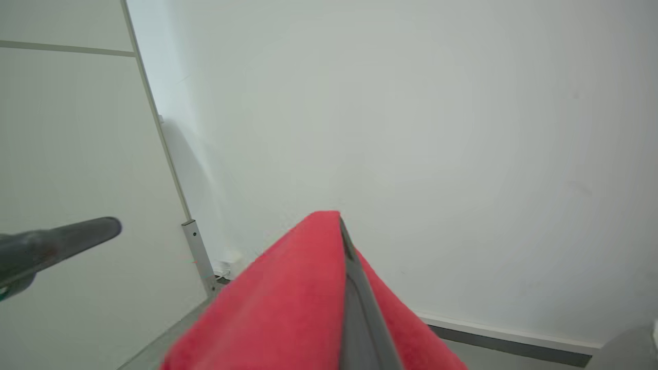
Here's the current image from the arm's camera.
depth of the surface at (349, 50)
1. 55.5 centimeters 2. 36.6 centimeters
1

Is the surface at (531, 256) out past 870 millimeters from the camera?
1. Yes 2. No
2

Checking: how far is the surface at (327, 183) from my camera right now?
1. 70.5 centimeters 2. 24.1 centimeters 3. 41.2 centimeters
1

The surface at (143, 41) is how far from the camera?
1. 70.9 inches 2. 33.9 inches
2

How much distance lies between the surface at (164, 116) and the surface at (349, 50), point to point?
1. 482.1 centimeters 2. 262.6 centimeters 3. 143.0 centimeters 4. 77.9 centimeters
4

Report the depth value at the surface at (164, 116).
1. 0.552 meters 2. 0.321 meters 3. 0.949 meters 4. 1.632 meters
3

